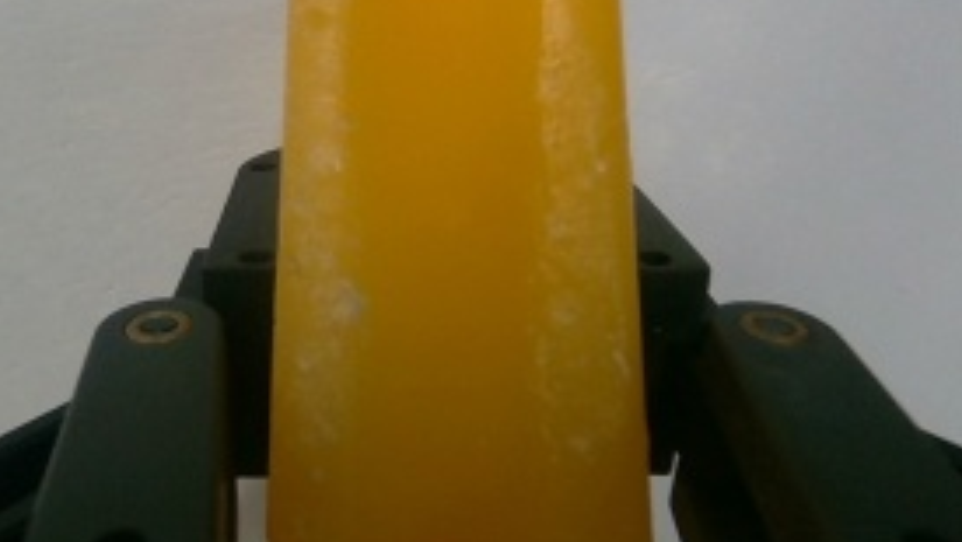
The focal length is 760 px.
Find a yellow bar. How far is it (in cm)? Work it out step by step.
Location: (460, 431)
Edges: (281, 227), (631, 227)
Size in pixels = 631 − 281 = 350 px
Actual size ≈ 3.5 cm
Depth = focal length × actual size ÷ size in pixels = 760 × 3.5 ÷ 350 = 7.6 cm
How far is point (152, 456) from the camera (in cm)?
6.0
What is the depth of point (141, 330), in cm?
7.7
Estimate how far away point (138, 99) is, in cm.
13.0
